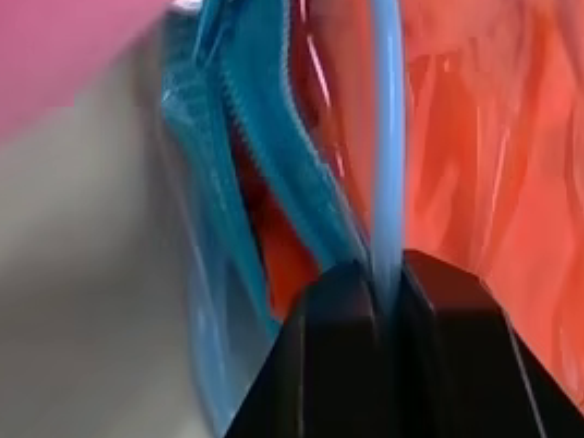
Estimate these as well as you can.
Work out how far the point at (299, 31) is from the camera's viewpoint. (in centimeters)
10.6 cm

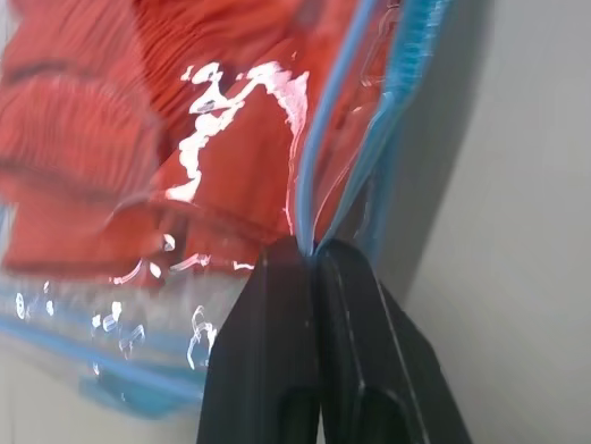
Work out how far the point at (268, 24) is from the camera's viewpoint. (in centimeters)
11.4 cm

